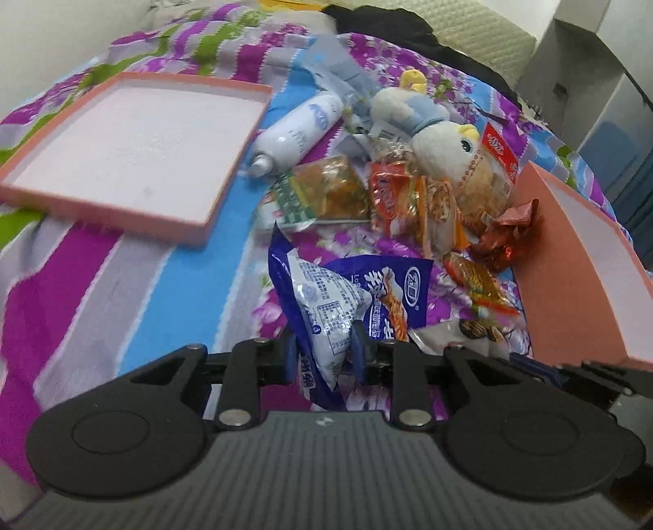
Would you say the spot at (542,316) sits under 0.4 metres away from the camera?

Yes.

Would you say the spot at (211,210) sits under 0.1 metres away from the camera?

No.

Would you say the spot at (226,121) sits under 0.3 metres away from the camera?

No.

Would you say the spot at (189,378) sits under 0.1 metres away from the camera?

Yes.

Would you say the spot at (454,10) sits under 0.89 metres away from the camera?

No.

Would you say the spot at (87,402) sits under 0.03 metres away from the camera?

No.

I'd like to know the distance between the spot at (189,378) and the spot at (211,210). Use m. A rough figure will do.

0.20

